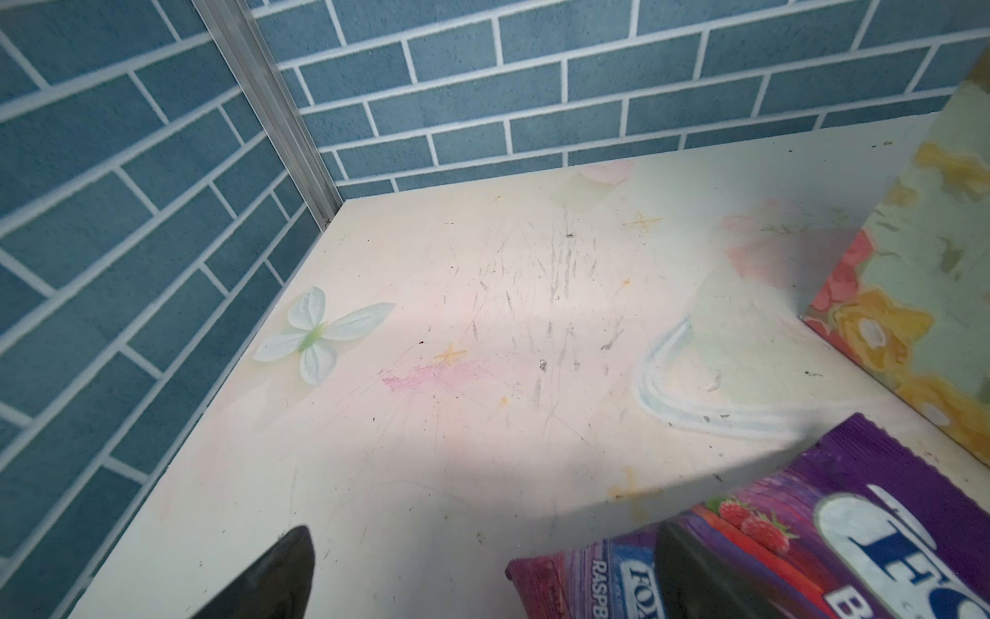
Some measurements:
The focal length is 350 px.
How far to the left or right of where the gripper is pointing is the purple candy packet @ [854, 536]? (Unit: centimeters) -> right by 13.7
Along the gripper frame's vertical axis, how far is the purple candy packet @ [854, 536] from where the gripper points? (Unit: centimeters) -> down by 3.2
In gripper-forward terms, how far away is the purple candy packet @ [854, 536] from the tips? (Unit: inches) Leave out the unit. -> 0.8
